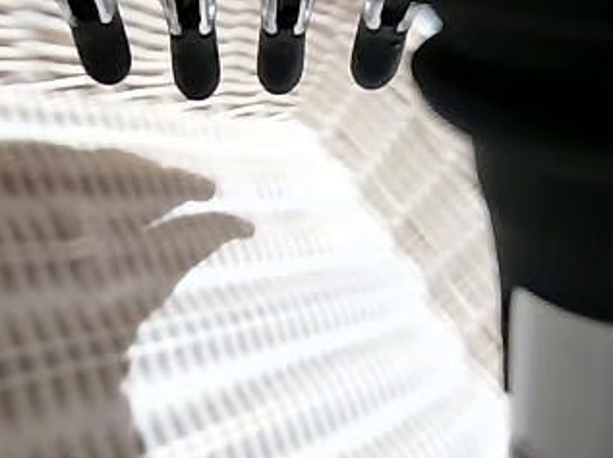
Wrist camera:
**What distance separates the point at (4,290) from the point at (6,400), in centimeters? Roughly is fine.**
3

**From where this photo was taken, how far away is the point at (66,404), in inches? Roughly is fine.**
5

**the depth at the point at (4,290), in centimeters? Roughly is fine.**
14

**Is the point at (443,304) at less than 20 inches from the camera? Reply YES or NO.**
YES.

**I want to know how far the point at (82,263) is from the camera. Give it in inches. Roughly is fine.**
6

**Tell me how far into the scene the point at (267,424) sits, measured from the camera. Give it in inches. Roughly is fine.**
7

